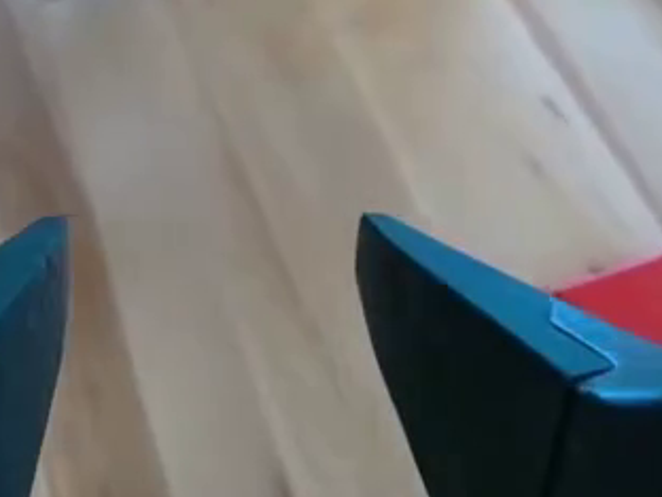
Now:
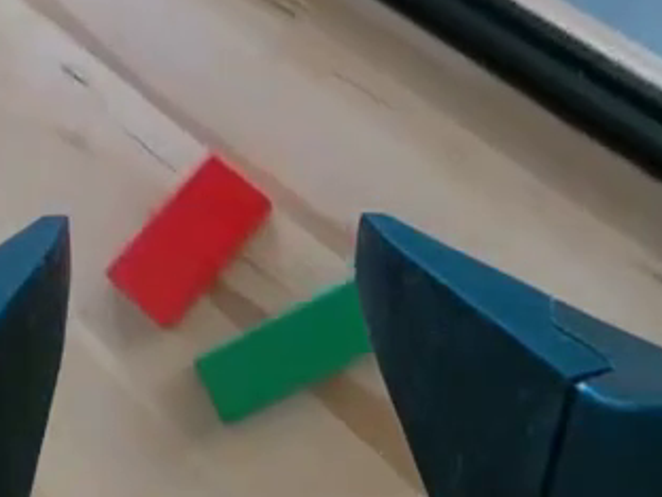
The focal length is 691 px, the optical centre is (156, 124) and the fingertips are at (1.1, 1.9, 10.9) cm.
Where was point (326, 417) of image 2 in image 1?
out of view
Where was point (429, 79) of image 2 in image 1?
out of view
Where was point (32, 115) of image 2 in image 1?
[501, 126]
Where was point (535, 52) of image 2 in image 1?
out of view
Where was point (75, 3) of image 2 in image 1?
[575, 48]
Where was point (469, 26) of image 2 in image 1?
out of view
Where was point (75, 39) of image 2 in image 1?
[563, 80]
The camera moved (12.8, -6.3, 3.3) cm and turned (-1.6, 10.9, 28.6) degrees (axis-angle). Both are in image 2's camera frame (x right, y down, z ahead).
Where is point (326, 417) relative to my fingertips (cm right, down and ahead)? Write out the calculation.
Same point in image 1: out of view, so can't triangulate
Estimated depth ≈ 23.8 cm
Right of the camera = (x - centre x) * depth / focal length = (326 - 156) * 23.8 / 691 = 5.9 cm
Down from the camera = (y - centre y) * depth / focal length = (417 - 124) * 23.8 / 691 = 10.1 cm
From the fingertips = (right, down, depth) - fingertips = (5.9, 10.1, 23.8) - (1.1, 1.9, 10.9) = (4.8, 8.2, 12.9) cm
Would the fingertips close on that exact spot? no
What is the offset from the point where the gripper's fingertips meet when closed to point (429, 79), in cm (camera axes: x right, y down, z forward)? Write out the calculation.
Same point in image 1: out of view, so can't triangulate
Estimated depth ≈ 27.5 cm
Right of the camera = (x - centre x) * depth / focal length = (429 - 156) * 27.5 / 691 = 10.9 cm
Down from the camera = (y - centre y) * depth / focal length = (79 - 124) * 27.5 / 691 = -1.8 cm
From the fingertips = (right, down, depth) - fingertips = (10.9, -1.8, 27.5) - (1.1, 1.9, 10.9) = (9.8, -3.7, 16.6) cm
Would the fingertips close on that exact spot? no
